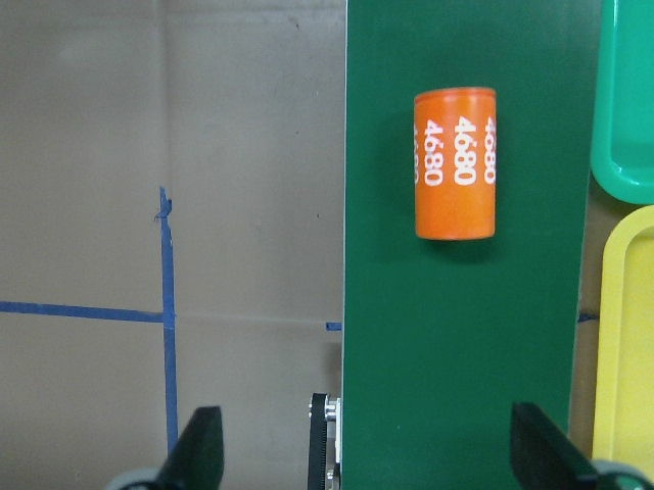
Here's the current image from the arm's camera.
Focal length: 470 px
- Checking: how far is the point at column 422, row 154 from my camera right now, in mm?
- About 275 mm
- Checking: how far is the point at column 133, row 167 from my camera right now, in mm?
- About 395 mm
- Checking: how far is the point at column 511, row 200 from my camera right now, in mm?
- About 291 mm
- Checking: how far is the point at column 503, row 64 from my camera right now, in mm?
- About 281 mm
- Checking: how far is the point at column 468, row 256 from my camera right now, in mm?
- About 298 mm
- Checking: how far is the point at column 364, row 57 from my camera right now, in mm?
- About 290 mm
